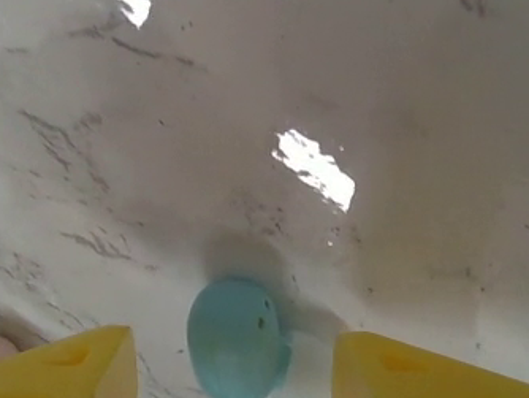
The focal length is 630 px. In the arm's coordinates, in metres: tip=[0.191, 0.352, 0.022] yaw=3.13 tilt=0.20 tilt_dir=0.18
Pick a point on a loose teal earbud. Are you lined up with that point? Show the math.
Loose teal earbud: at (238, 340)
Where the gripper would land: (236, 346)
Offset right in the image ~ 0.001 m
Offset up in the image ~ 0.001 m
Image right, in the arm's axes = (cos(yaw), sin(yaw)) = (cos(3.13), sin(3.13)) = (-1.000, 0.012)
Image up, in the arm's axes = (-sin(yaw), cos(yaw)) = (-0.012, -1.000)
Move = offset right * image right + offset up * image up = 0.001 * (-1.000, 0.012) + 0.001 * (-0.012, -1.000) = (-0.001, -0.001) m
Goal = tip + move = (0.191, 0.352) + (-0.001, -0.001) = (0.190, 0.351) m
Distance to move = sqrt((-0.001)**2 + (-0.001)**2) = 0.001 m
Lined up (within 0.02 m)? 0.001 < 0.02, so yes
